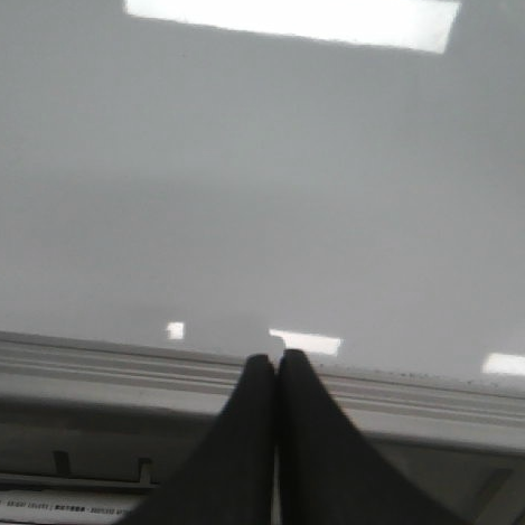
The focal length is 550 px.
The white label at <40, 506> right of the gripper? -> No.
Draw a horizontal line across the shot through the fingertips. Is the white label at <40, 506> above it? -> No.
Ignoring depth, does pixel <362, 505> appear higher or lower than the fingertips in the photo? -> Lower.
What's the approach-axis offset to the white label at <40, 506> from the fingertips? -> About 0.108 m.
